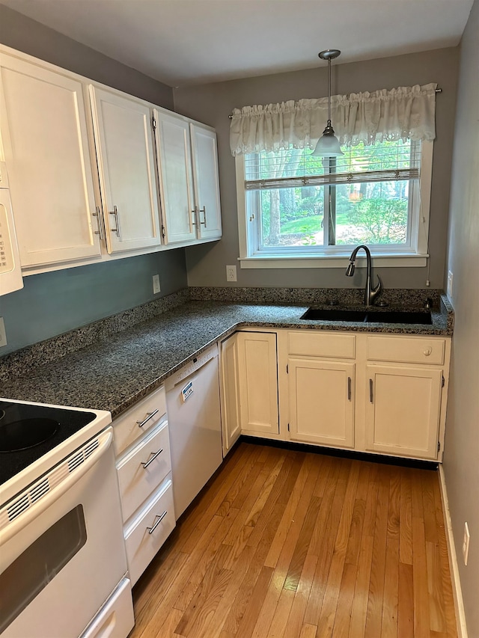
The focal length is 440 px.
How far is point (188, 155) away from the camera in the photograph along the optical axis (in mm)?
2697

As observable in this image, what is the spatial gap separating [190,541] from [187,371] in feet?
2.66

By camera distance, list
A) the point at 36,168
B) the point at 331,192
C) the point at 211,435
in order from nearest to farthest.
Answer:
the point at 36,168 → the point at 211,435 → the point at 331,192

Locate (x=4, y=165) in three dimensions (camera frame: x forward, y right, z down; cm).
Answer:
(144, -76, -50)

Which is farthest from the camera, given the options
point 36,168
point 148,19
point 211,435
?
point 211,435

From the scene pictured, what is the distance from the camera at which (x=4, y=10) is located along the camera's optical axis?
184 centimetres

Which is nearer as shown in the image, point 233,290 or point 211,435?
point 211,435

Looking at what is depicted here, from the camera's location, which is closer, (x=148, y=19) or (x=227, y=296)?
(x=148, y=19)

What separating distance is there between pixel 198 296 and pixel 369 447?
1.61m

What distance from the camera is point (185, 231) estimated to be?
2.71m

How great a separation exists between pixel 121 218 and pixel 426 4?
166 cm

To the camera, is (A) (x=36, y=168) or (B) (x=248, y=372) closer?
(A) (x=36, y=168)

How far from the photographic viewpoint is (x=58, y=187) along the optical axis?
175cm

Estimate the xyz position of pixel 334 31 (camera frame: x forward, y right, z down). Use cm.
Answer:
(222, 47, -144)

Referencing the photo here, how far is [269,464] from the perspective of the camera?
2729mm

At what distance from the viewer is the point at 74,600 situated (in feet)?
4.36

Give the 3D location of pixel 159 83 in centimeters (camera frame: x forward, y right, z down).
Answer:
(290, -53, -154)

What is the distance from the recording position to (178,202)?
2.62 metres

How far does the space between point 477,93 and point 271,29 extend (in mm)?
1029

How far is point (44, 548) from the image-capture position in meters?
1.23

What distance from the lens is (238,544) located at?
82.4 inches

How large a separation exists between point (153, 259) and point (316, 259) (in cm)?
110

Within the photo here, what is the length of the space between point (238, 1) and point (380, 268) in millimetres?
1718
